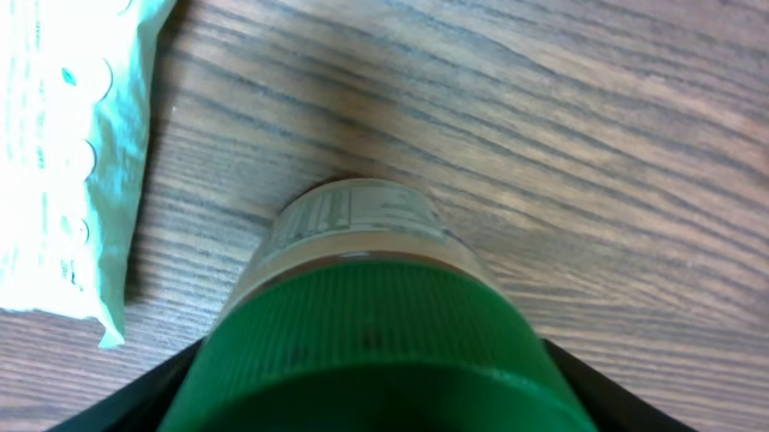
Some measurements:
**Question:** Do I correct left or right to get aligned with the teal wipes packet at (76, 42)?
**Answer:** left

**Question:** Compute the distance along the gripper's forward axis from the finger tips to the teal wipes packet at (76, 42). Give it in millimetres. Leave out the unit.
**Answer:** 15

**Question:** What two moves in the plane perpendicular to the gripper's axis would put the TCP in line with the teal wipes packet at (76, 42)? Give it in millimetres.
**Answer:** left: 63, then up: 70

